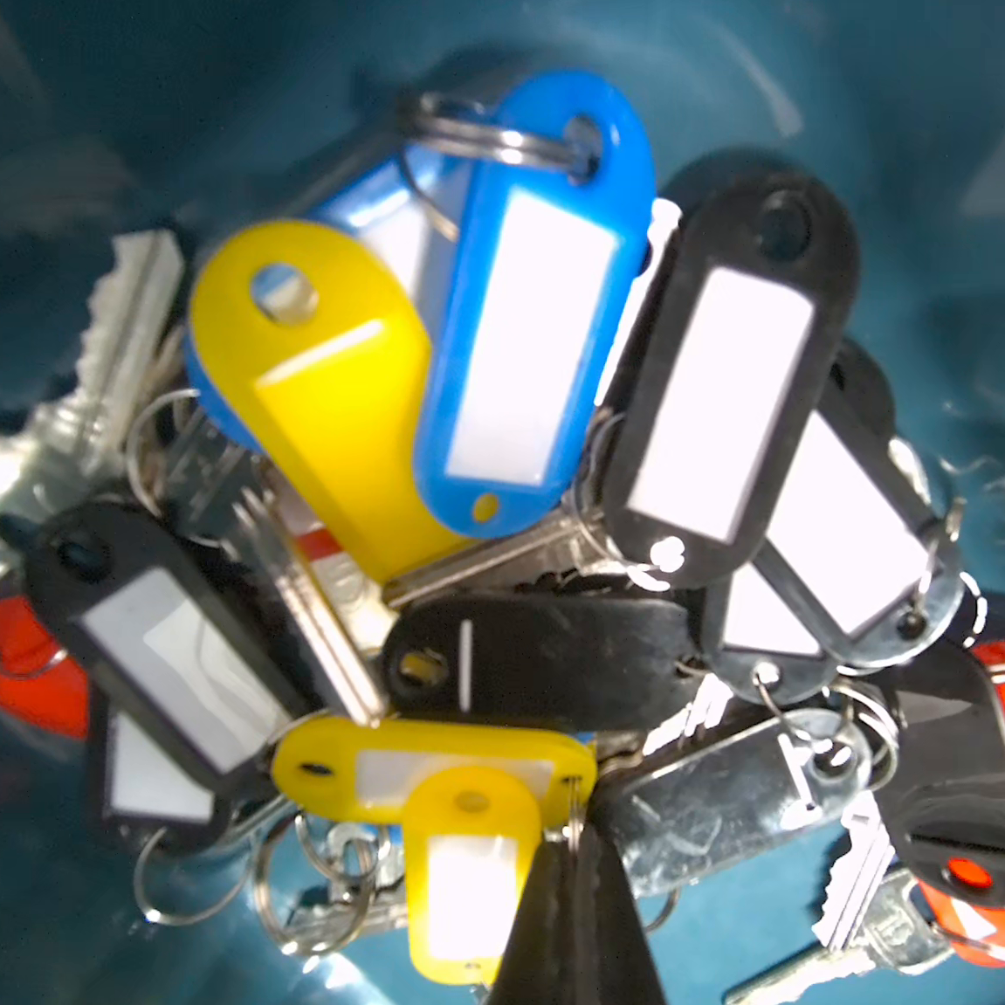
What's the real length of the black tag seen at <546, 659>, longest dimension? Tell me briefly.
About 4.3 cm, I think.
The black-tagged key seen at <760, 285> — how wide is it in reality? Tell me briefly.
That'd be about 2.2 cm.
Could you tell me whether the black tag seen at <546, 659> would fit into a gap 0.8 cm wide? Reply YES or NO.
NO
